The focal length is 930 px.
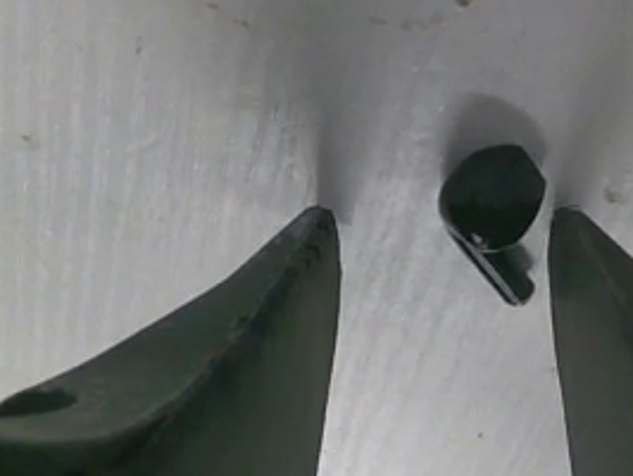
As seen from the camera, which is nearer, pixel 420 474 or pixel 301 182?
pixel 301 182

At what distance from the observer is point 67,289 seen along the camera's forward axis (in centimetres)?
17.5

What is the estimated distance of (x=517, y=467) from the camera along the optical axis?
0.20m

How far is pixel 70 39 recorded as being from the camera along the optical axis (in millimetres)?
138

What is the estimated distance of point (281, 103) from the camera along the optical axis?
0.461 ft

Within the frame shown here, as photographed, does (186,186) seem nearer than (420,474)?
Yes

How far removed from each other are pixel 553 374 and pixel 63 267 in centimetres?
9.1

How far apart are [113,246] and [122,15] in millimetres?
46

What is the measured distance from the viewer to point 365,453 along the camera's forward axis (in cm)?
19.8

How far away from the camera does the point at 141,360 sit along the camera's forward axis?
91 mm

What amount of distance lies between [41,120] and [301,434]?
6.6 centimetres

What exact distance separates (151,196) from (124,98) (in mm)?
19

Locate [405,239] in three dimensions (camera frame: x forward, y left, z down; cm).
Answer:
(15.6, -1.5, 0.0)

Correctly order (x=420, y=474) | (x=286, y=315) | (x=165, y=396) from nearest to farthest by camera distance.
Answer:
(x=165, y=396)
(x=286, y=315)
(x=420, y=474)

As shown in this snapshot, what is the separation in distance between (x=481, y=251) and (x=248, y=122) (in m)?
0.04

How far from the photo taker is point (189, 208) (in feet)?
0.52

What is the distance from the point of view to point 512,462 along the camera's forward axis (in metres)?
0.20

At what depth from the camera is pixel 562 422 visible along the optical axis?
18.5cm

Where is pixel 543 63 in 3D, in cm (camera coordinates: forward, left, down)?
(12.9, -3.3, -2.5)

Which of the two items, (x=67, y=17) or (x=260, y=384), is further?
(x=67, y=17)

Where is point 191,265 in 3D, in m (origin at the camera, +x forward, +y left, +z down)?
(0.167, 0.021, 0.004)

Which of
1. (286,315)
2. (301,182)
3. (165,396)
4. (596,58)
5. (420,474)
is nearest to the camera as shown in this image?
(165,396)
